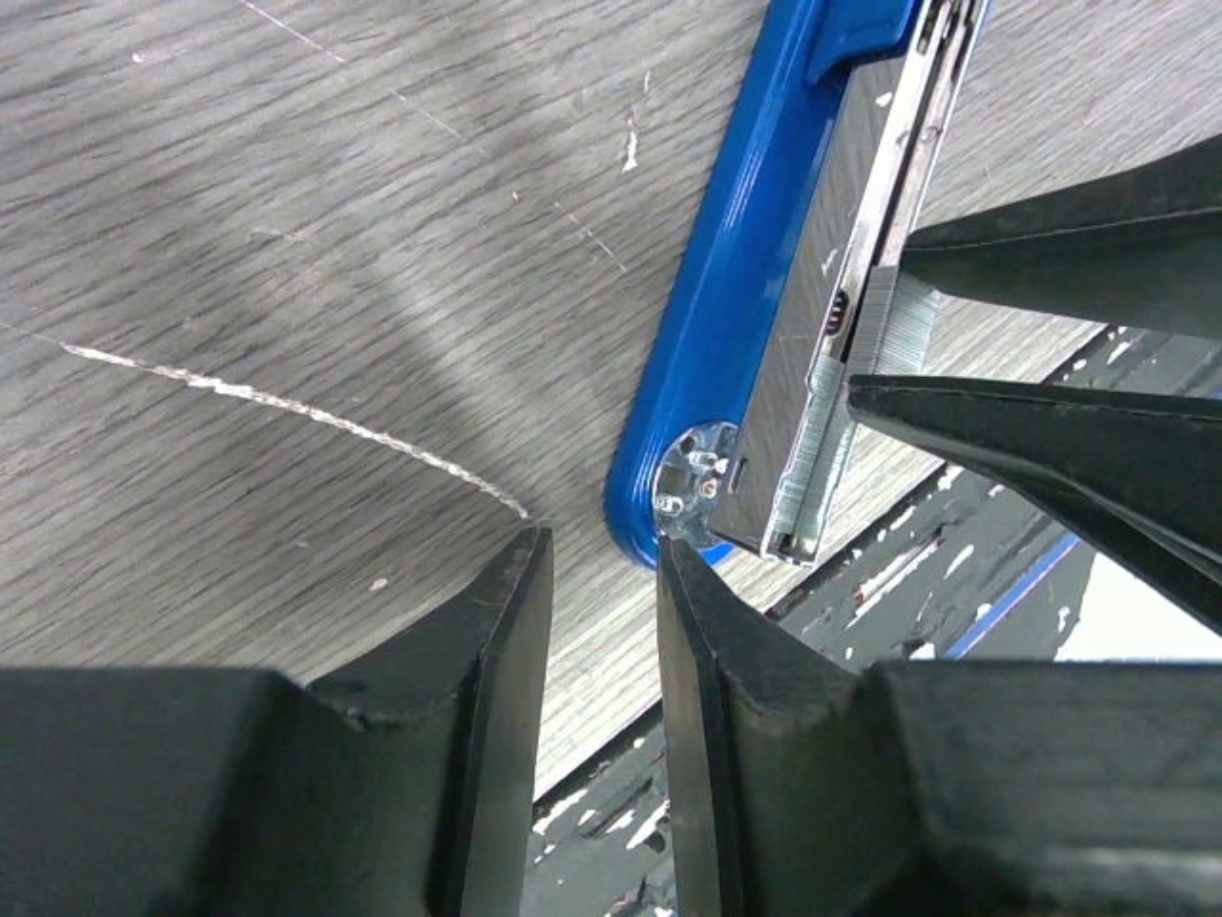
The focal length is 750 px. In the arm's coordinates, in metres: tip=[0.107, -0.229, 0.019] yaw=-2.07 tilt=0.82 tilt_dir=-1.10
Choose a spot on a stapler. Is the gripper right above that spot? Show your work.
Stapler: pixel (791, 297)
Where the gripper would land: (580, 534)
Offset right in the image ≈ 0.032 m
Offset up in the image ≈ 0.049 m
Image right, in the arm's axes = (cos(yaw), sin(yaw)) = (cos(-2.07), sin(-2.07)) = (-0.479, -0.878)
Image up, in the arm's axes = (-sin(yaw), cos(yaw)) = (0.878, -0.479)
Move = offset right × image right + offset up × image up = 0.032 × (-0.479, -0.878) + 0.049 × (0.878, -0.479) = (0.028, -0.052) m
Target = tip + move = (0.107, -0.229) + (0.028, -0.052) = (0.135, -0.281) m
Distance to move = √(0.028² + (-0.052)²) = 0.059 m
Lined up (within 0.02 m)? 0.059 ≥ 0.02, so no
